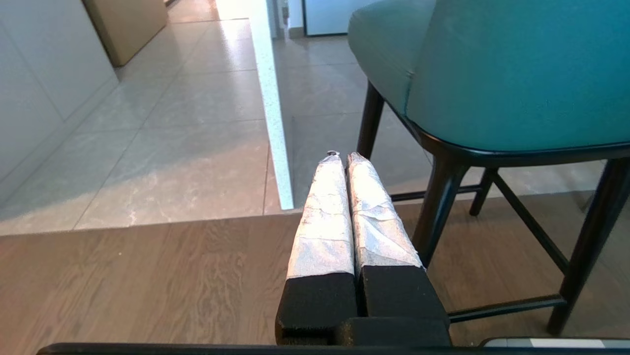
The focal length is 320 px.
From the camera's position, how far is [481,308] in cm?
63.3

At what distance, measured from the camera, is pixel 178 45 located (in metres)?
2.334

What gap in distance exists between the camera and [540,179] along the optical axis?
3.640ft

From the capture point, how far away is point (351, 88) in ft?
5.534

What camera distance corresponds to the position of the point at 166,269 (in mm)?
894

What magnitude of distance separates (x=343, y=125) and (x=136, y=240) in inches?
36.08

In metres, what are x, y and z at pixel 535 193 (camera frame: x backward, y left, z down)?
(-1.058, -0.733, 0.041)

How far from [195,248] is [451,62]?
0.868m

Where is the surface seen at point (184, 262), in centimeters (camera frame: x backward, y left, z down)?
(-90.8, 38.1, 23.2)

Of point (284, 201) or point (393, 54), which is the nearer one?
point (393, 54)

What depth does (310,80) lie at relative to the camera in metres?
1.776

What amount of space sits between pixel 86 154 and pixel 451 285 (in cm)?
147.3

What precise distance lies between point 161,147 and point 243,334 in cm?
92.5

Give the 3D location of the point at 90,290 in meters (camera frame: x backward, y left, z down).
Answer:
(-0.854, 0.619, 0.299)

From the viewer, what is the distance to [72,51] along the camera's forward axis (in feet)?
4.945

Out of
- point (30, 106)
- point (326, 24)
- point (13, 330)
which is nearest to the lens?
point (13, 330)

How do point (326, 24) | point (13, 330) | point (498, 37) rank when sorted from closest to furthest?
point (498, 37) < point (13, 330) < point (326, 24)

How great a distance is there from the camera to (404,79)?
0.367 meters

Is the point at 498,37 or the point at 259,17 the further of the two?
the point at 259,17

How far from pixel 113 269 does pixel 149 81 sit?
53.37 inches

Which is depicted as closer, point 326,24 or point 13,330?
point 13,330

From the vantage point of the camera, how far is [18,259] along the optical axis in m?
0.943

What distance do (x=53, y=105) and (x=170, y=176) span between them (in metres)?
0.697
